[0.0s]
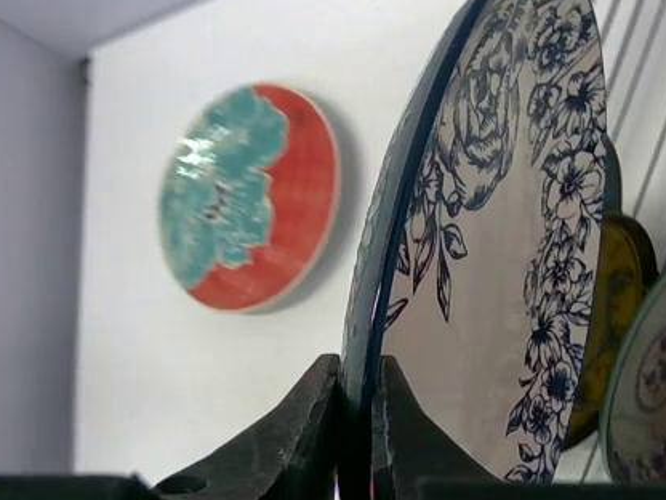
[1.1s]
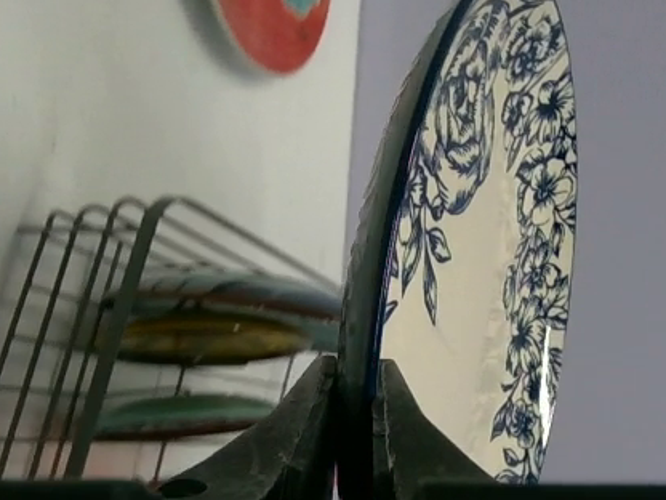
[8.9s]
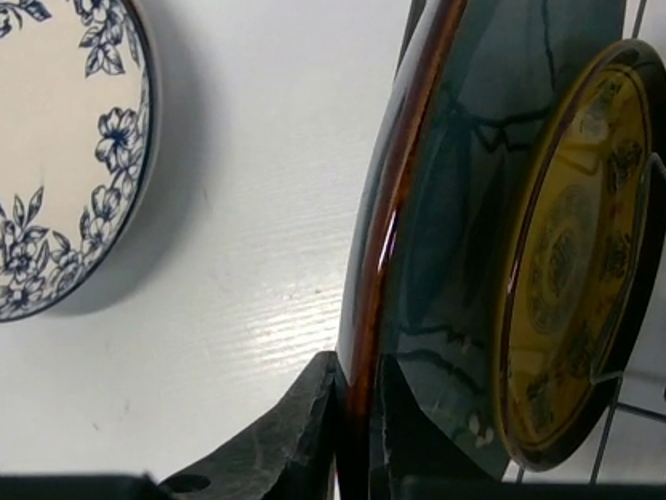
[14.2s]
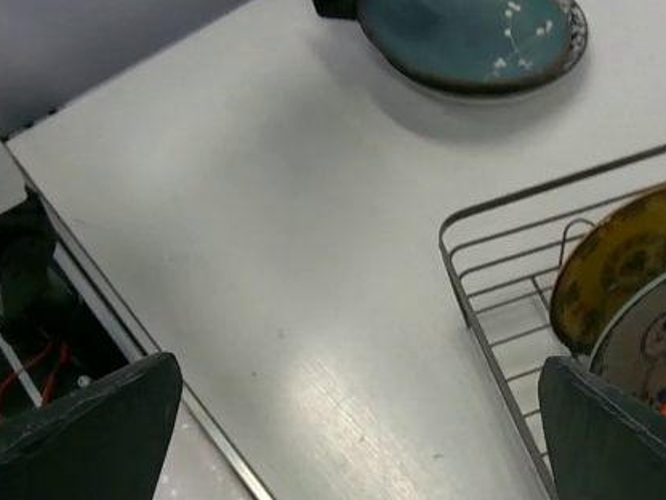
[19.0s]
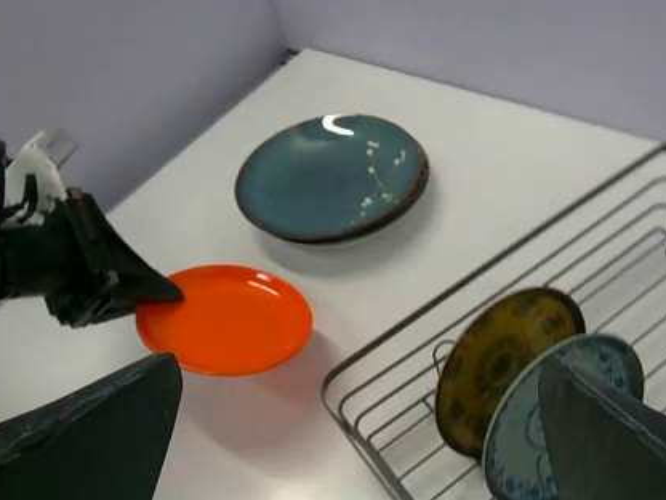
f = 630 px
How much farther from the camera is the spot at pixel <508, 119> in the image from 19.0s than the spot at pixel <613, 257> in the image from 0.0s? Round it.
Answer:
0.45m.
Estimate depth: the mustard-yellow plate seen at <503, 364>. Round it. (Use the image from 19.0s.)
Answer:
0.48m.
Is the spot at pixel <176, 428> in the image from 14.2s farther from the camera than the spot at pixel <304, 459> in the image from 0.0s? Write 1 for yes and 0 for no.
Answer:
1
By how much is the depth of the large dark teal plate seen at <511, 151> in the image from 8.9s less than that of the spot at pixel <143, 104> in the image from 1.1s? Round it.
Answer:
0.31m.
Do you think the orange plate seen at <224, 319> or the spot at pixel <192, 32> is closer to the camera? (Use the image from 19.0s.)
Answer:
The orange plate seen at <224, 319>.
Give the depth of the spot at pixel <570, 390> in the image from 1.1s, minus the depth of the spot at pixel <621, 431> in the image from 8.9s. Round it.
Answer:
0.46m.
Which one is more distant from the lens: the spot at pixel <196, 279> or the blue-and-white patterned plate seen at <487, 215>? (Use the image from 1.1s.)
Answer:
The spot at pixel <196, 279>.
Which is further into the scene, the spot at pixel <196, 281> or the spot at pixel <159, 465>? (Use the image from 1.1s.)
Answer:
The spot at pixel <159, 465>.
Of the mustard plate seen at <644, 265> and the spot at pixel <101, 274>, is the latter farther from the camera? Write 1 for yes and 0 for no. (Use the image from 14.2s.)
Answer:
1
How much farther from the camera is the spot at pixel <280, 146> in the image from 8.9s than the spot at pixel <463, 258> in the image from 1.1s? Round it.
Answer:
0.14m.
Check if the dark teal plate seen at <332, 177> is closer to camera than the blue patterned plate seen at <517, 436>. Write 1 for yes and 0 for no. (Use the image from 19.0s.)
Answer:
0
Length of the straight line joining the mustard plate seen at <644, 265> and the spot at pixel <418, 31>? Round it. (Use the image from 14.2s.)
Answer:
0.36m.
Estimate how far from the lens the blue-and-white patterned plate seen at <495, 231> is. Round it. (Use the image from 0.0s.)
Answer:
0.20m.
